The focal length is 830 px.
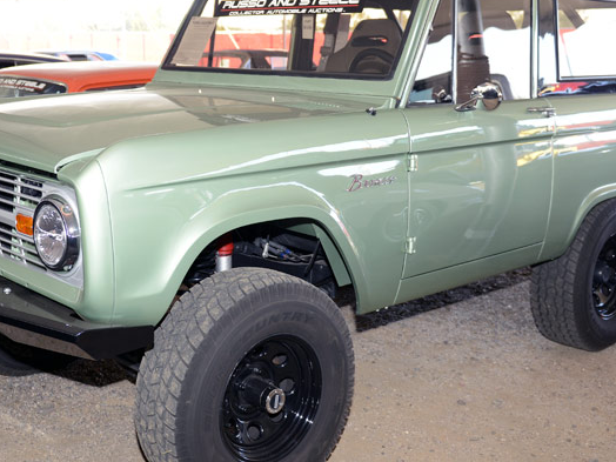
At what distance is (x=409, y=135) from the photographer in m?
3.41

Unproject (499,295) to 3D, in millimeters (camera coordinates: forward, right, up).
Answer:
(5888, 1282, -429)

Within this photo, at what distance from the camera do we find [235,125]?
3.01 m

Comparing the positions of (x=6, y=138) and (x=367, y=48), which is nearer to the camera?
(x=6, y=138)

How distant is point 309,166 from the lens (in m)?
3.07

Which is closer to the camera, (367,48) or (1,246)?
(1,246)

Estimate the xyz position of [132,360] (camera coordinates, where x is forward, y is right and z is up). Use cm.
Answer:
(310, -66, -49)

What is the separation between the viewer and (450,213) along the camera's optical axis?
3.63 m

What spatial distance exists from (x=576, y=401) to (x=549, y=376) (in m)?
0.31

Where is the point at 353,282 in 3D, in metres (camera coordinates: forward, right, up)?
(3.37, 0.17, -0.20)

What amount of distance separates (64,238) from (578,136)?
2.73 m

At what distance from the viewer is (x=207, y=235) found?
280cm

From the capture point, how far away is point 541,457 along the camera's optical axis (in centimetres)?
367

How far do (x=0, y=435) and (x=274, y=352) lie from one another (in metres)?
1.41

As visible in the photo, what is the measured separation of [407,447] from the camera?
12.2 feet

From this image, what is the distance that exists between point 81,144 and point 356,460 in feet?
5.89

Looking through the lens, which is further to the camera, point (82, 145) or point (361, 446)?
point (361, 446)

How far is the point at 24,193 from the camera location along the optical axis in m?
2.81

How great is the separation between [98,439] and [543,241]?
233cm

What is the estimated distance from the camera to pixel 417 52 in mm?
3576

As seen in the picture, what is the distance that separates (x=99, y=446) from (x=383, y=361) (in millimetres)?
1708
